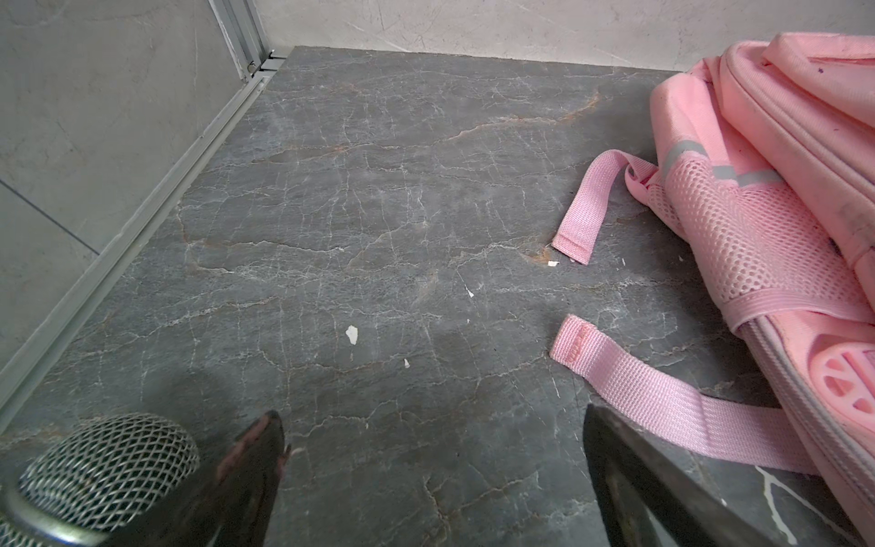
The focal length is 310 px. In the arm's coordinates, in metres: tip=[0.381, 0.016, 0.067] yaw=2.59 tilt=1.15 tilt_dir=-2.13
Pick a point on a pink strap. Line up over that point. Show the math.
Pink strap: at (663, 402)
Where the gripper would land: (434, 464)
Gap right in the picture ≈ 0.100 m
Gap up in the picture ≈ 0.019 m
Picture right, in the arm's axes = (cos(yaw), sin(yaw)) = (cos(2.59), sin(2.59)) = (-0.852, 0.524)
Picture up, in the arm's axes = (-sin(yaw), cos(yaw)) = (-0.524, -0.852)
Move = gap right × picture right + gap up × picture up = 0.100 × (-0.852, 0.524) + 0.019 × (-0.524, -0.852) = (-0.095, 0.036) m
Target = tip + move = (0.381, 0.016) + (-0.095, 0.036) = (0.286, 0.052) m
Distance to move = √((-0.095)² + 0.036²) = 0.102 m
Lined up before moving (within 0.02 m)? 0.102 ≥ 0.02, so no
